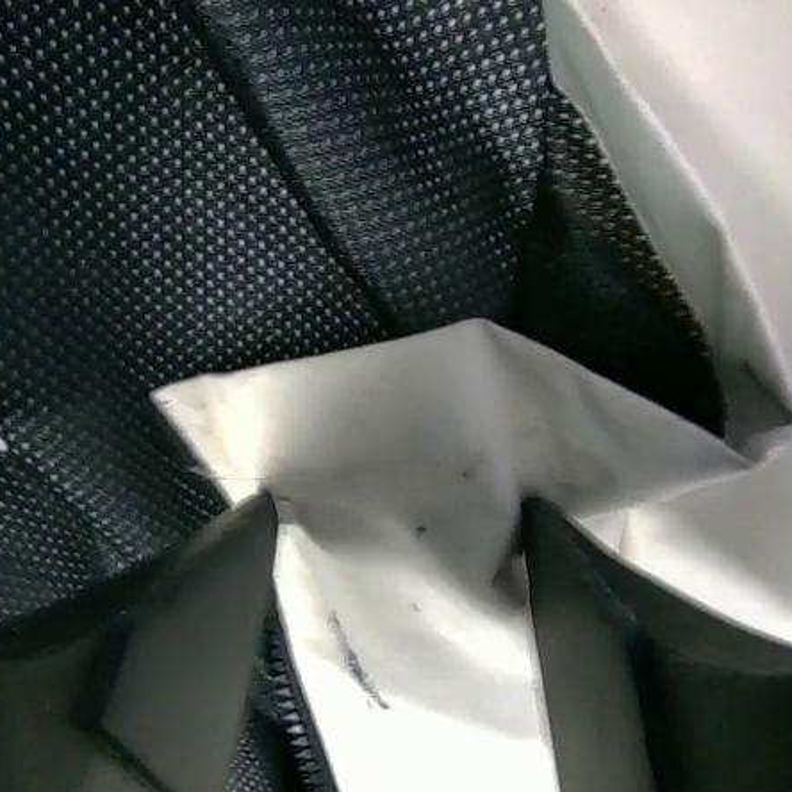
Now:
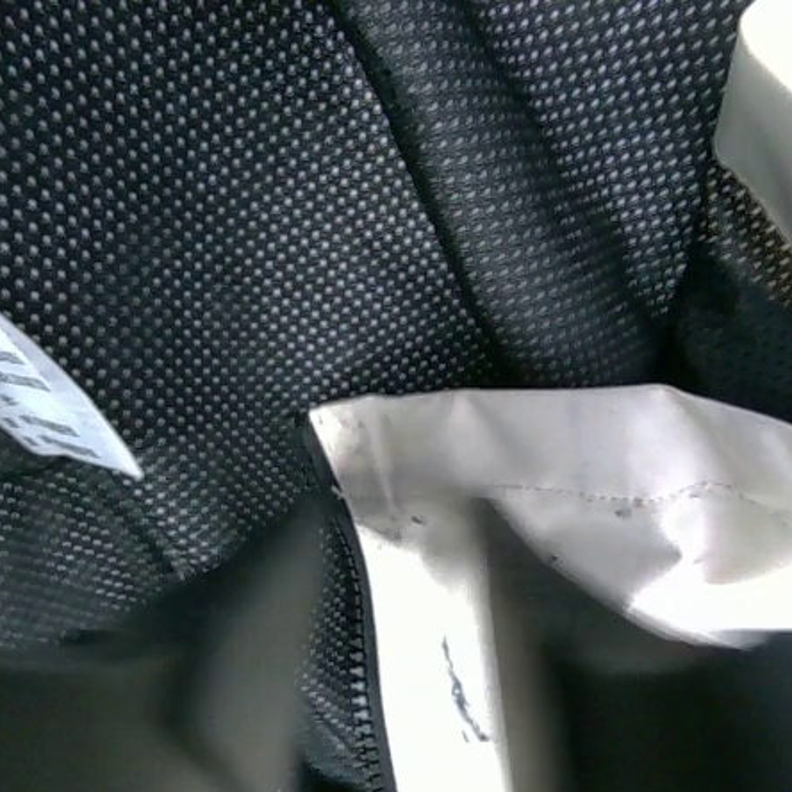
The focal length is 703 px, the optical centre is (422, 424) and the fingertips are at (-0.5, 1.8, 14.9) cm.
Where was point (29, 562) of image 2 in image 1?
out of view
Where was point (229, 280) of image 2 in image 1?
[104, 246]
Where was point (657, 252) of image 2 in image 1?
[518, 178]
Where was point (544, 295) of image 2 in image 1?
[403, 235]
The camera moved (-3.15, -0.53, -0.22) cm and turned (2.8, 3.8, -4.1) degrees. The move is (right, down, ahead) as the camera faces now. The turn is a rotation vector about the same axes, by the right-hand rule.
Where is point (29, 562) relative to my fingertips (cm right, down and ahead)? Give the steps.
Same point in image 1: out of view, so can't triangulate
Depth ≈ 14.4 cm
Right of the camera ≈ -8.2 cm
Down from the camera ≈ 2.9 cm
Offset = (right, down, depth) - fingertips = (-8.2, 2.9, 14.4) - (-0.5, 1.8, 14.9) = (-7.7, 1.1, -0.5) cm
Is that point where the fingertips would close? no
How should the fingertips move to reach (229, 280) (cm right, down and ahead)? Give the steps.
Same point in image 1: (104, 246)
Lens distortion: small
Without the rotation = (104, 246) rotated by (-2.8, -3.8, 4.1) degrees = (63, 253)
Disparity in x = 63 - 229 = -166 px
Pixels from centre = 63 - 422 = -359 px
Depth = (focal length × move right - pixels from centre × move ahead) / disparity = (703 × (-3.15) - (-359) × (-0.22)) / (-166) = (-2214.45 - 78.98) / (-166) = -2293.43 / (-166) = 13.8 cm
Right of the camera = (x - centre x) × depth / focal length = (229 - 422) × 13.8 / 703 = -3.8 cm
Down from the camera = (y - centre y) × depth / focal length = (280 - 424) × 13.8 / 703 = -2.8 cm
Offset = (right, down, depth) - fingertips = (-3.8, -2.8, 13.8) - (-0.5, 1.8, 14.9) = (-3.3, -4.6, -1.1) cm
Is that point where the fingertips would close? no
